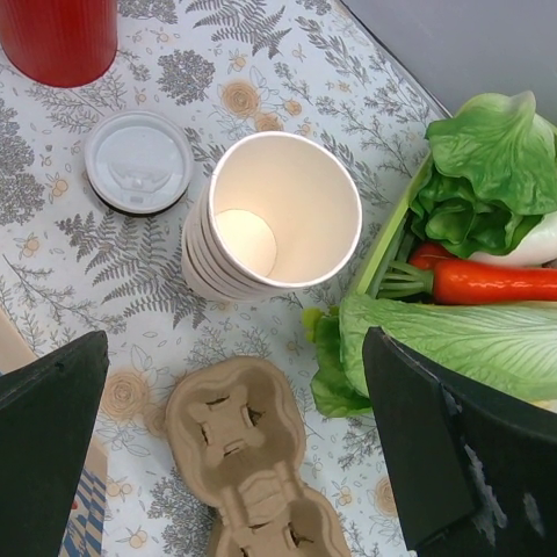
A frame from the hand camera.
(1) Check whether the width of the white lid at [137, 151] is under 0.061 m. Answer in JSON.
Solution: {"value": false}
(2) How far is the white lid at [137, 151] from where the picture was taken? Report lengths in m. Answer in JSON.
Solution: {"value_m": 0.402}
